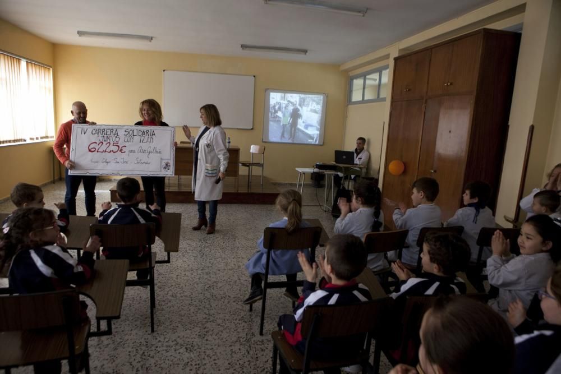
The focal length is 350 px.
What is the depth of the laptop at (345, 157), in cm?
640.6
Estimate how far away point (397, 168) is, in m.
4.516
